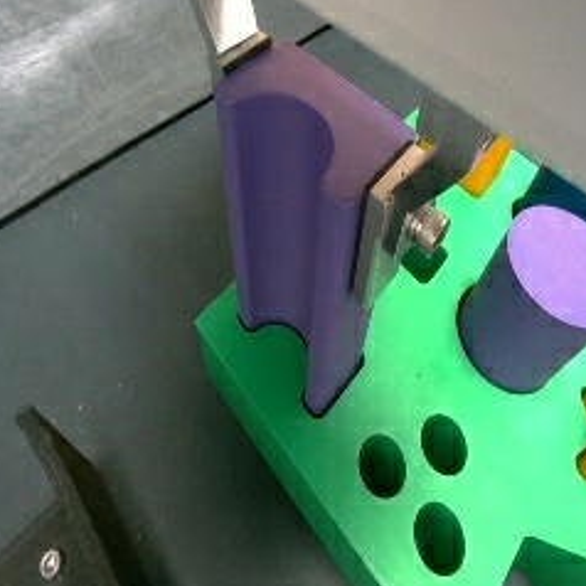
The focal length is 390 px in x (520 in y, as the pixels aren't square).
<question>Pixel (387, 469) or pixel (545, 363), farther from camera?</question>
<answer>pixel (387, 469)</answer>
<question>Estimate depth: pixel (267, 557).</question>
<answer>20.4 cm</answer>
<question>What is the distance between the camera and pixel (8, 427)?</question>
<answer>22.5 cm</answer>
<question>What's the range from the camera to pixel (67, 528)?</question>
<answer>19.8 cm</answer>
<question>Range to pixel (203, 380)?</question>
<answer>24.4 cm</answer>
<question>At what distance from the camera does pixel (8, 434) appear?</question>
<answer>22.4 cm</answer>
